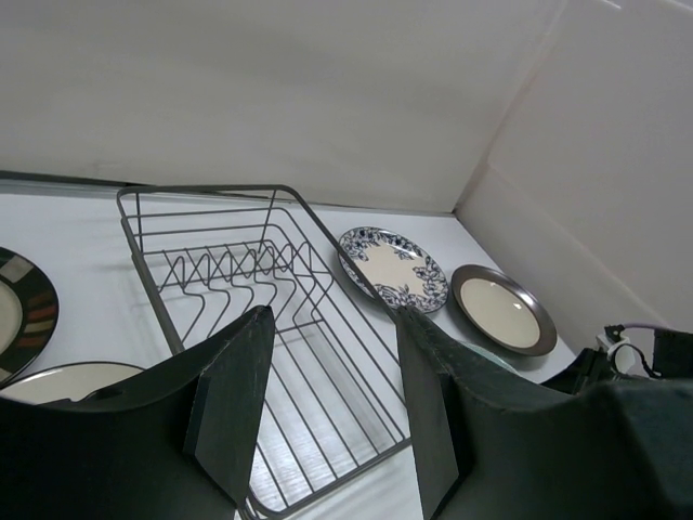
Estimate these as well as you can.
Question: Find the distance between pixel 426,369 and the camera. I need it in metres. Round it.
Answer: 0.09 metres

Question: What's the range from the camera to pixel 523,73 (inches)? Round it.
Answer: 35 inches

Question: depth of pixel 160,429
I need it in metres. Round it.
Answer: 0.06 metres

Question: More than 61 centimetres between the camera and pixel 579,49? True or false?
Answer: true

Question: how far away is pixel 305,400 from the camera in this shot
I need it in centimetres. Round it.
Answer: 51 centimetres

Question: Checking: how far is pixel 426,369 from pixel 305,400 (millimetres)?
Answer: 440 millimetres

